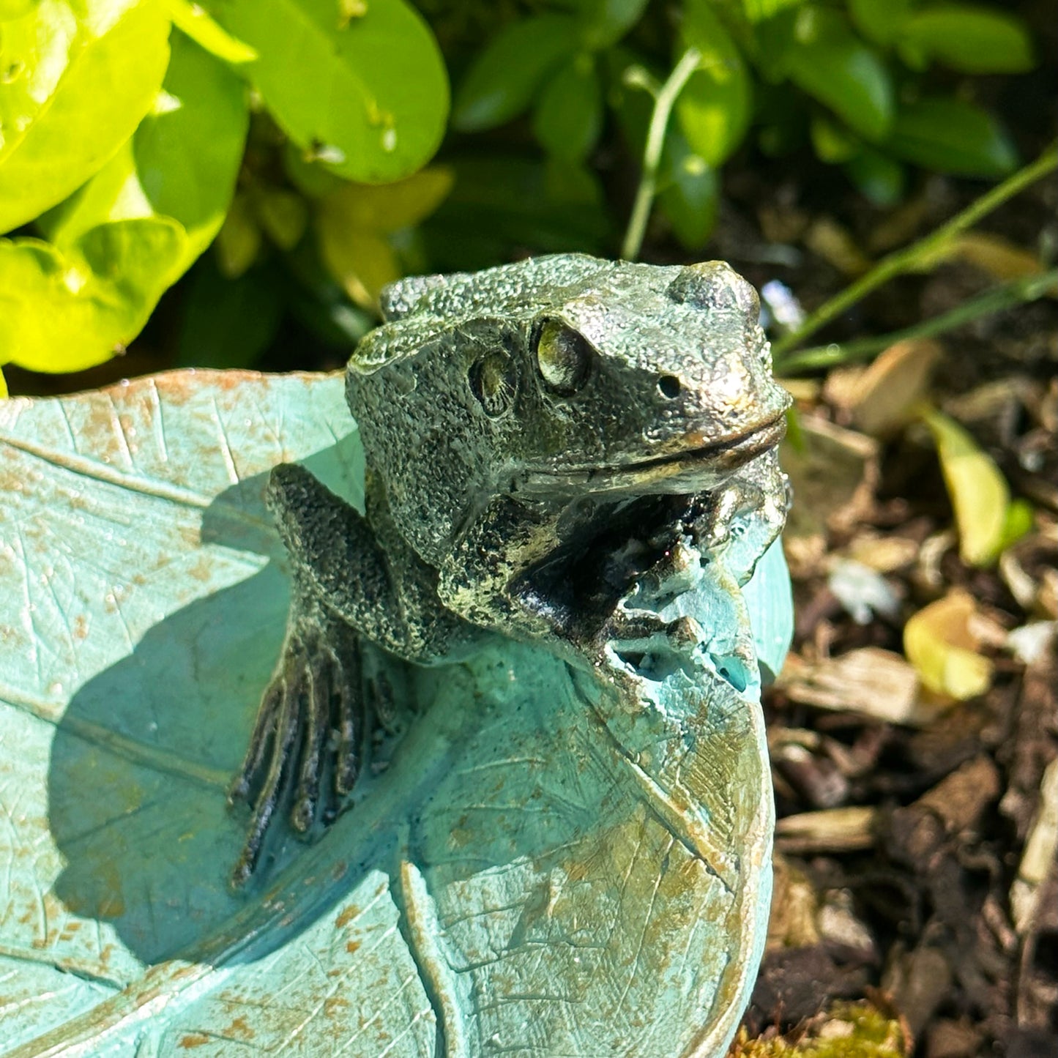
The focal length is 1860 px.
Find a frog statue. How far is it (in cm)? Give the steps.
Position in the image: (513, 491)
Endpoints: (230, 796), (742, 280)
Span in the image = sqrt((742 - 230)^2 + (796 - 280)^2) = 727 px
Real span ≈ 8.0 cm
Distance = focal length * real span / span in the image = 1860 * 8.0 / 727 = 20.5 cm
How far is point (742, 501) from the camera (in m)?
0.209
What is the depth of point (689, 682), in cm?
20.3
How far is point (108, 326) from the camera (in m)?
0.263
